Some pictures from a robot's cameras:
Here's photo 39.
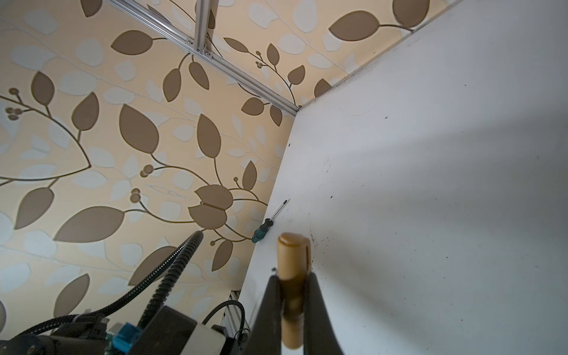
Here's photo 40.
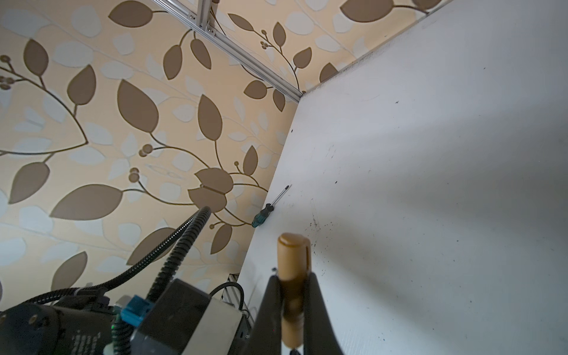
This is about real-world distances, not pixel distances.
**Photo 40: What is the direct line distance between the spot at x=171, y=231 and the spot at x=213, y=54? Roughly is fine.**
60 centimeters.

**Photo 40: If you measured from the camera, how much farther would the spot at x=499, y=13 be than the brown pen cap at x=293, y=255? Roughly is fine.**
20 centimeters.

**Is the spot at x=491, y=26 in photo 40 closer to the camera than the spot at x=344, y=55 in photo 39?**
Yes.

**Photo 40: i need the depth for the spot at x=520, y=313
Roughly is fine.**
17 centimeters.

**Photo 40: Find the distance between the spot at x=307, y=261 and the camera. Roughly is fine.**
9 centimeters.

